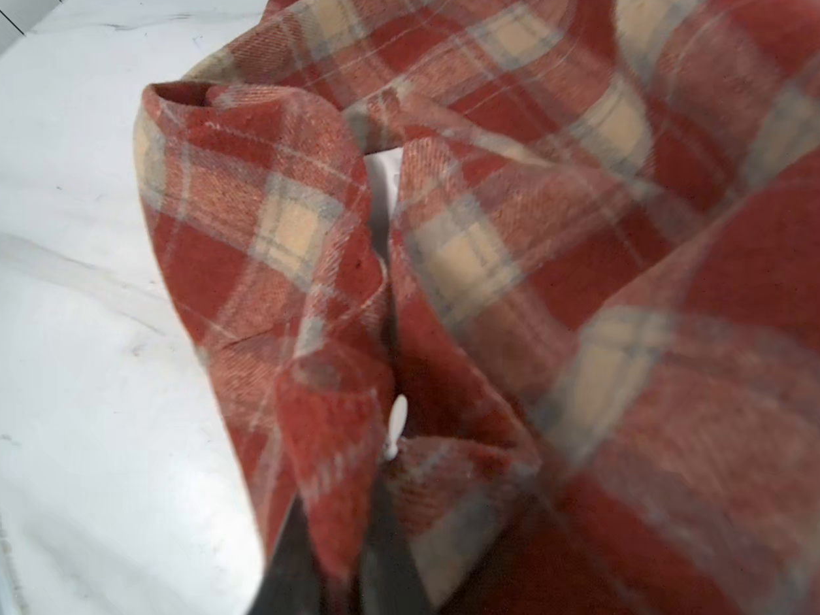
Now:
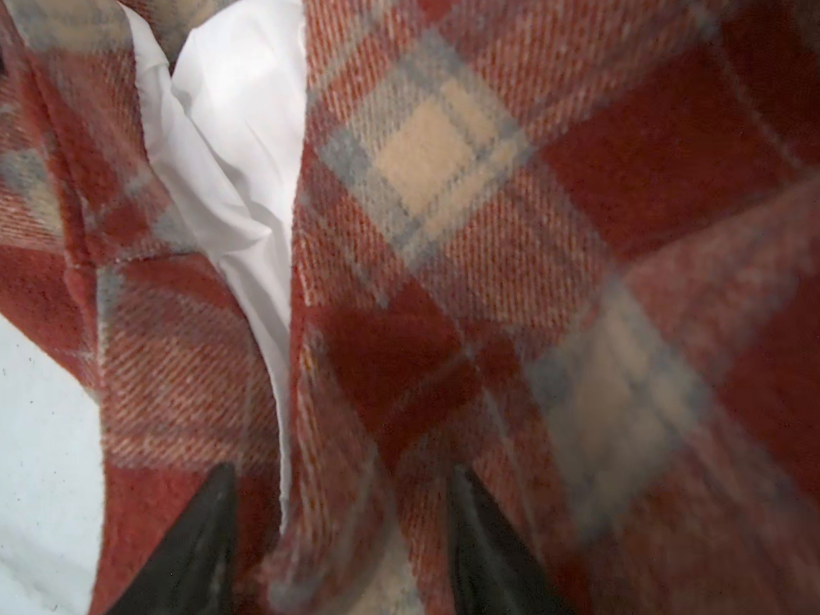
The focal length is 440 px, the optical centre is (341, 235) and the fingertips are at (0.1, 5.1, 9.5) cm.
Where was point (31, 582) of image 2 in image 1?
[70, 571]
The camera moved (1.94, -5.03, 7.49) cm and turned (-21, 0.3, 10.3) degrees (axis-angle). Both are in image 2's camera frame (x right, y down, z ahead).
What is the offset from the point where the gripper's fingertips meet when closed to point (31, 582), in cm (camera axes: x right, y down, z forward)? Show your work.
In image 1: (70, 571)
Lens distortion: small
Without the rotation = (70, 571) rotated by (21, -0.3, -10.3) degrees = (157, 398)
Disparity in y = 398 - 582 = -184 px
Pixels from centre = 398 - 235 = 163 px
Depth = (focal length * move down - pixels from centre * move ahead) / disparity = (440 * (-5.03) - 163 * 7.49) / (-184) = (-2213.2 - 1220.87) / (-184) = -3434.07 / (-184) = 18.7 cm
Right of the camera ~ -13.2 cm
Down from the camera ~ 13.9 cm
Offset = (right, down, depth) - fingertips = (-13.2, 13.9, 18.7) - (0.1, 5.1, 9.5) = (-13.3, 8.8, 9.2) cm
Between the fingers? no
